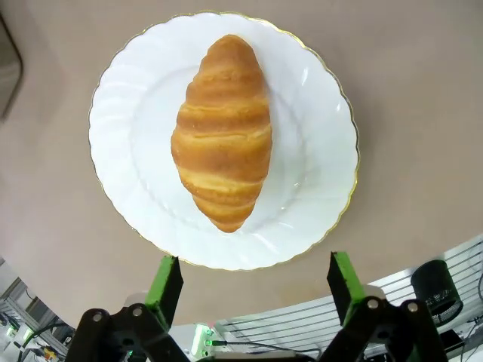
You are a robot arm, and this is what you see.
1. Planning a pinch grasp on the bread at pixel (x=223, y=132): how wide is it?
Maybe 6.3 centimetres.
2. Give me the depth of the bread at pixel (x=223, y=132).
Around 15.7 centimetres.
